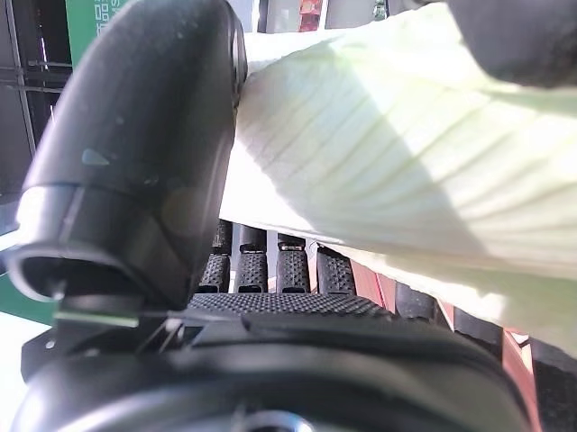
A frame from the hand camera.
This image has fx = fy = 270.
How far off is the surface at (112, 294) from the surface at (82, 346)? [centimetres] 1.0 cm
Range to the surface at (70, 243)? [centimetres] 4.6 cm
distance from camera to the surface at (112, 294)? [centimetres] 5.2 cm
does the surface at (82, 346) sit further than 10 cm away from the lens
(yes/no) no
